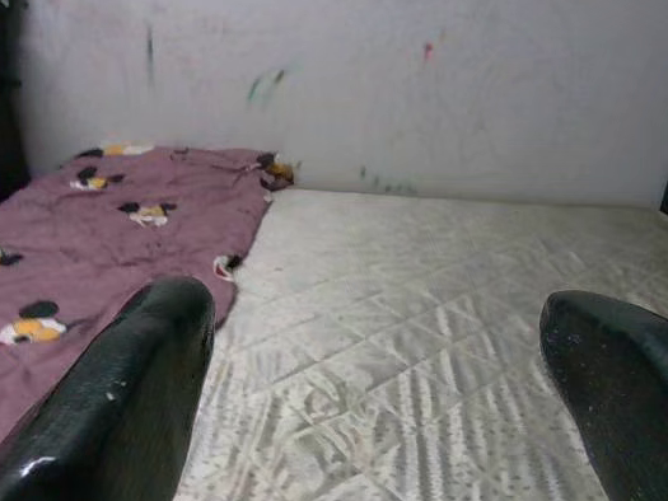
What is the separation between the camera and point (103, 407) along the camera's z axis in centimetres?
6.2

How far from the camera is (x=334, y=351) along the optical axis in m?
0.778

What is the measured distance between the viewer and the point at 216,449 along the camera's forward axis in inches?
23.59

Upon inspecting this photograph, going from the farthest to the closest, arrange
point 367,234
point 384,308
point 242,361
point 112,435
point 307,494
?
point 367,234
point 384,308
point 242,361
point 307,494
point 112,435

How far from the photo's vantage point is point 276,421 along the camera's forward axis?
64.2 cm

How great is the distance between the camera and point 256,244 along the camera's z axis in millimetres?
1104

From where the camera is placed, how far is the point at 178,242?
41.45 inches

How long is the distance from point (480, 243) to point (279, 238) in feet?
1.477

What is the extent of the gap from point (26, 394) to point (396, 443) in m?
0.462

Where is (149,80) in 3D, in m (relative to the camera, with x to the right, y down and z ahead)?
(-0.482, -0.444, 1.379)

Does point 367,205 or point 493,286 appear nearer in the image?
point 493,286

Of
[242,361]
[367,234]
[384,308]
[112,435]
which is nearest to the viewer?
[112,435]

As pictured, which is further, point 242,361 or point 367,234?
point 367,234

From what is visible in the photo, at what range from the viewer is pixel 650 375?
68 millimetres

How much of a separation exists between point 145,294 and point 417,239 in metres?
1.099

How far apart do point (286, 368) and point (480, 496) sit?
1.023ft

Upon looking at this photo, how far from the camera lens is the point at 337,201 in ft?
4.490

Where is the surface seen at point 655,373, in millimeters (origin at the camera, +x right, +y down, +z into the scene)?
(43, 17, 67)

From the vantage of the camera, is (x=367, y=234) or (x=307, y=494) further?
(x=367, y=234)

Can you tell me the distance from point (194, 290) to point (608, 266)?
115.9 cm

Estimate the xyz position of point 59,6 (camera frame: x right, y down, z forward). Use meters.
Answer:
(-0.682, -0.604, 1.322)

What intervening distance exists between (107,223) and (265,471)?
738mm

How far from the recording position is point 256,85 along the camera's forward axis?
1.369m
